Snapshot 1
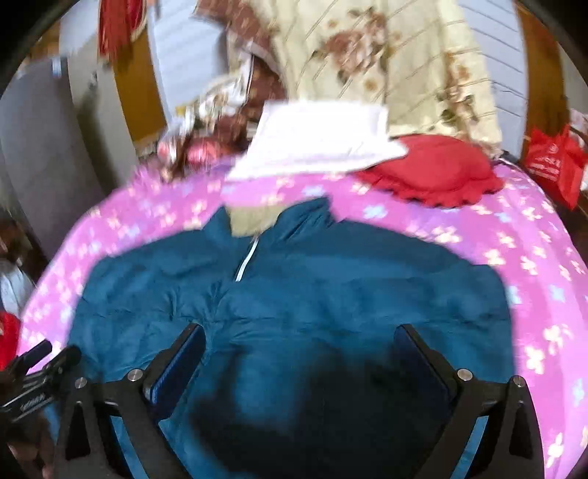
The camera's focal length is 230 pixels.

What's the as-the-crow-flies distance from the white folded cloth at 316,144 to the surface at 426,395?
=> 0.524 m.
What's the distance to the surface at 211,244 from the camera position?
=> 0.296 m.
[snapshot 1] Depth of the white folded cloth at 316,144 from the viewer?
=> 0.479 m.
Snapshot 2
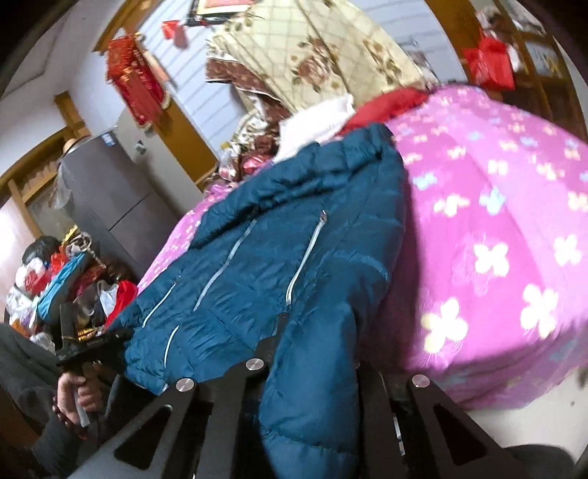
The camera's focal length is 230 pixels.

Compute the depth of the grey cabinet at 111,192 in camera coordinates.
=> 1.123 m.
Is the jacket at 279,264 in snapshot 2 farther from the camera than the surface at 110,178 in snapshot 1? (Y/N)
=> N.
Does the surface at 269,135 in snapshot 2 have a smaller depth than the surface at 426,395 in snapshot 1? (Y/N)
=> N.
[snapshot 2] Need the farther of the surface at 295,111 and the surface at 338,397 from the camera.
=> The surface at 295,111.
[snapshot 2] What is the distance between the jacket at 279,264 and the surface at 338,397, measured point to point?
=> 0.197 m.
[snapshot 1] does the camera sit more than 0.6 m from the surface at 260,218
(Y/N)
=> N.
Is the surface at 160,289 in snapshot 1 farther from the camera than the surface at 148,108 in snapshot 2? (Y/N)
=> N.
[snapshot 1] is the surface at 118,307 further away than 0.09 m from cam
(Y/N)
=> Y.
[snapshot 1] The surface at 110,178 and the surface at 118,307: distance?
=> 1.577 m.
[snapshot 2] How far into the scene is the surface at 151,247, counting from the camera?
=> 1.397 m.
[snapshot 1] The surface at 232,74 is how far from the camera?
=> 0.618 m.
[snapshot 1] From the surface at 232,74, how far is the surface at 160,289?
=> 0.839 m.
